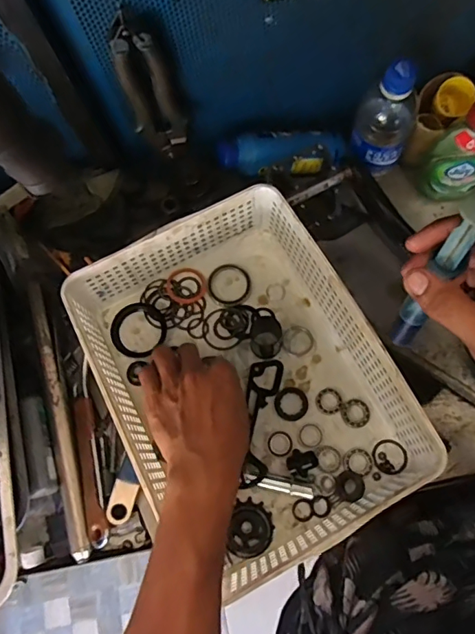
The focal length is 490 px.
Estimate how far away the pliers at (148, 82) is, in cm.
47.5
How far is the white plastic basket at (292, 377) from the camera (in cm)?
49.1
